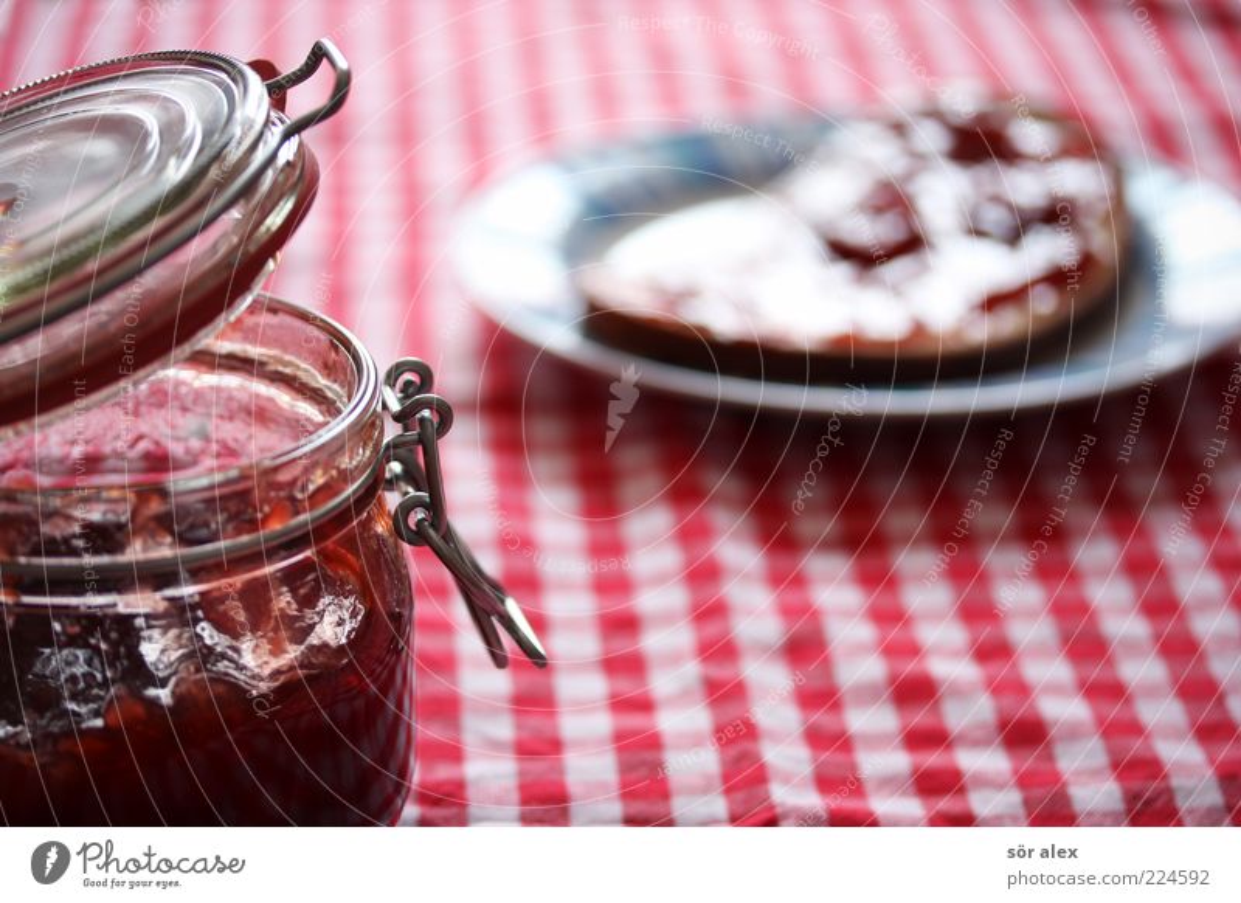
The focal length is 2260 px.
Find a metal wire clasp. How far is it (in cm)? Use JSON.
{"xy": [433, 506], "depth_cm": 37.1}
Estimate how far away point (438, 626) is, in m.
0.448
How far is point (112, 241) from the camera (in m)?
0.325
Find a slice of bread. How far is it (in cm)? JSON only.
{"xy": [880, 253], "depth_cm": 51.5}
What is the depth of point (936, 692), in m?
0.431
